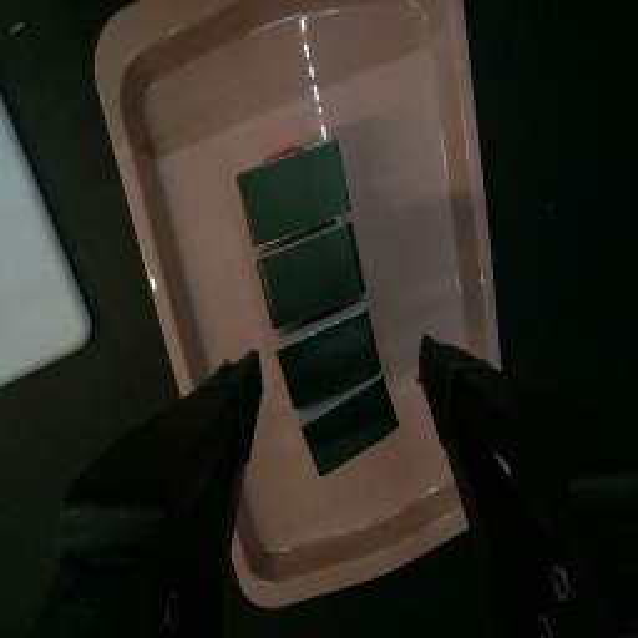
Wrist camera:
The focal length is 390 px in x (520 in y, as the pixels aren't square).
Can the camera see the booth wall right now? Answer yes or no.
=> No.
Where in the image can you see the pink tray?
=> column 175, row 175
